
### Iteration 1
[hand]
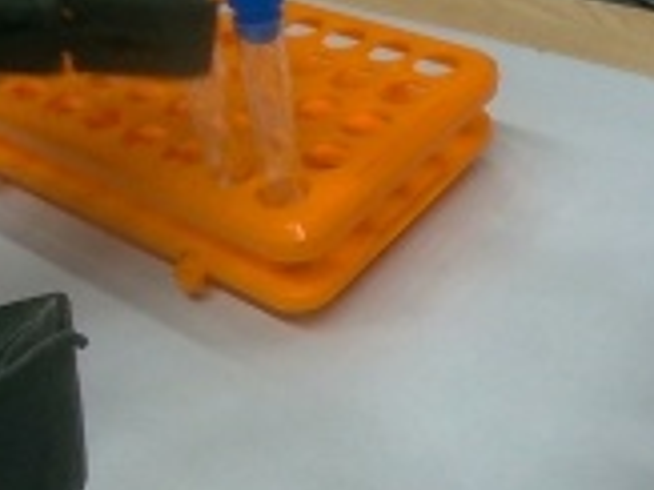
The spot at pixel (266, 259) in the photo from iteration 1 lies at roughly 29.4cm from the camera.

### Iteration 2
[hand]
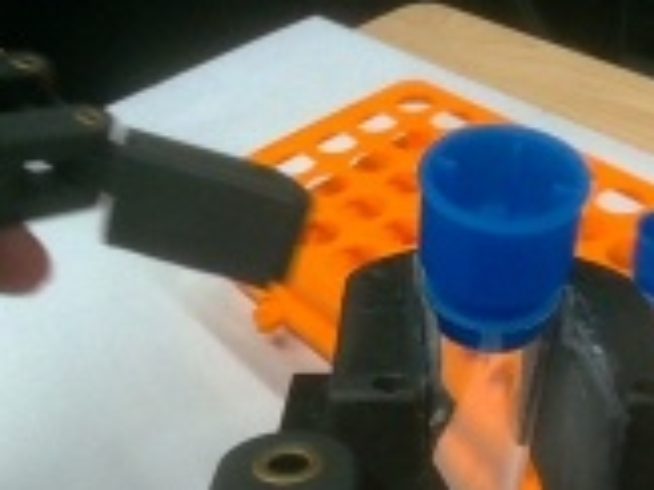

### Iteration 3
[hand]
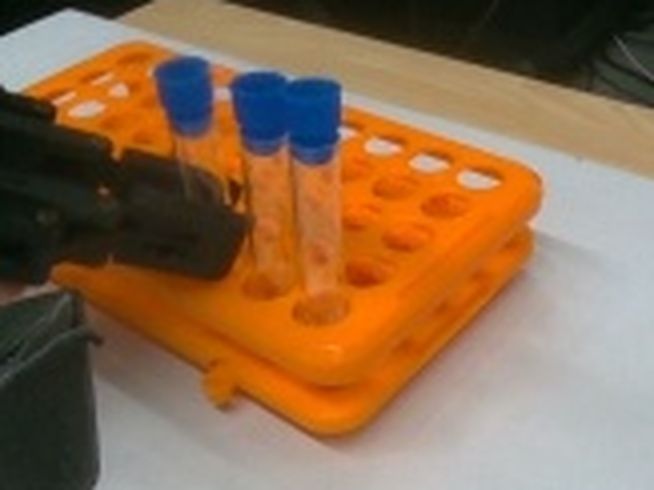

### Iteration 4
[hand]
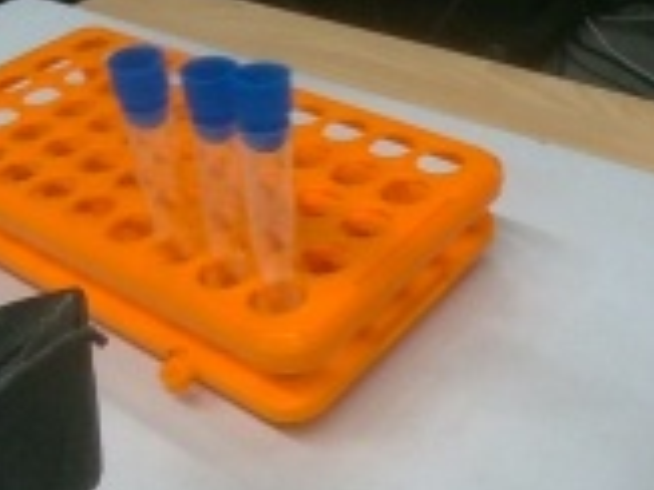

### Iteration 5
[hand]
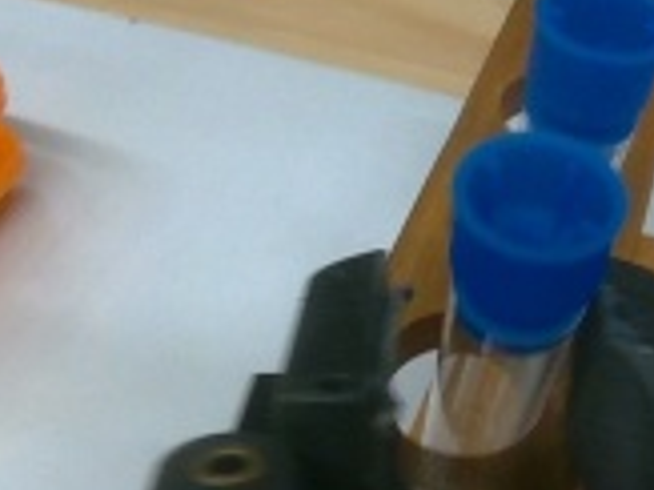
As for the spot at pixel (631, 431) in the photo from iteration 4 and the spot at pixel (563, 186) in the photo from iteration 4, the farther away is the spot at pixel (563, 186) in the photo from iteration 4.

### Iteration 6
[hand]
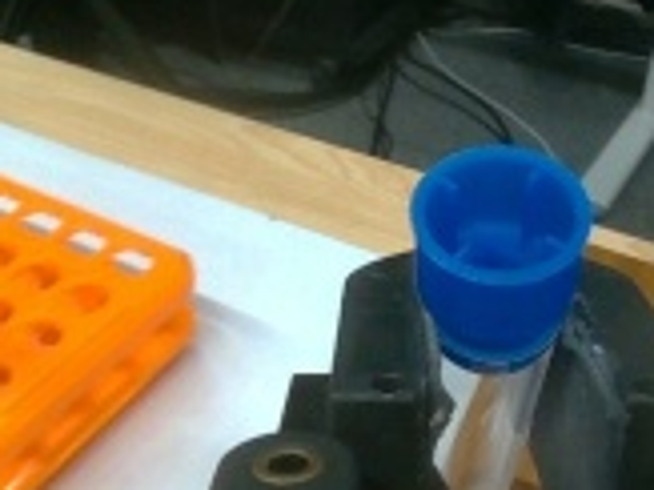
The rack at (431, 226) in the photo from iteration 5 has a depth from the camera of 11.8cm.
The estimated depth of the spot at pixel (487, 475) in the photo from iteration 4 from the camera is 26.5cm.
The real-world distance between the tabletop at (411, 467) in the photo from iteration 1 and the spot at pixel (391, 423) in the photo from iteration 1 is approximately 1.8cm.
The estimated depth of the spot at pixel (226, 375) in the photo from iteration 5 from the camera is 21.9cm.
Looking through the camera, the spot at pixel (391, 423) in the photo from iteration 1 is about 26.6cm away.
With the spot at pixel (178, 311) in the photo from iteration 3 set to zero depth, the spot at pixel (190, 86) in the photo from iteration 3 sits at -5.8cm.
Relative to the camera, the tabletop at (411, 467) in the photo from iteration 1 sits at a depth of 25.3cm.
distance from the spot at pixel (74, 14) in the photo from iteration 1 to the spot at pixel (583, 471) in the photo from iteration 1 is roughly 18.9cm
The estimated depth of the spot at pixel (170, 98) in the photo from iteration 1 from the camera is 33.6cm.
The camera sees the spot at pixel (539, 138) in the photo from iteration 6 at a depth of 167.8cm.
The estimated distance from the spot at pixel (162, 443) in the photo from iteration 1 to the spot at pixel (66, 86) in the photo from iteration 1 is 15.6cm.
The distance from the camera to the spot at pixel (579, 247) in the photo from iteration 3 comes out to 35.6cm.
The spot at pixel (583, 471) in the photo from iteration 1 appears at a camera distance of 24.2cm.
